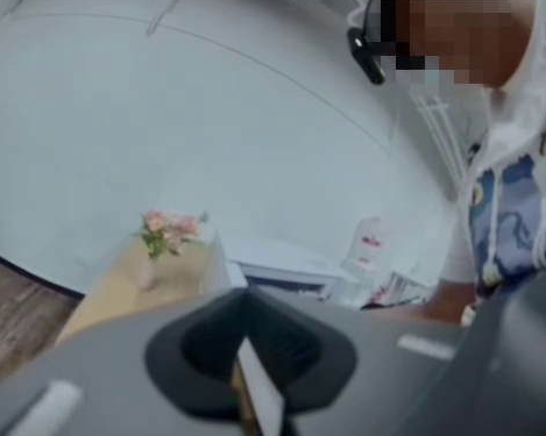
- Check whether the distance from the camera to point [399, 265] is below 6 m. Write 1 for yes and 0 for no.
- 1
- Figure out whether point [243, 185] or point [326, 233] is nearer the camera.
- Point [243, 185].
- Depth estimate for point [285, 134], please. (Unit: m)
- About 1.24 m.
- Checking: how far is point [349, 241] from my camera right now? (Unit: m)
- About 1.81 m.
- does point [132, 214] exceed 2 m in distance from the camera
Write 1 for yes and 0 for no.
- 0
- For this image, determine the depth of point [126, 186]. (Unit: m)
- About 0.83 m.
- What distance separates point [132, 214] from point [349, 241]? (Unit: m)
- About 1.93 m.
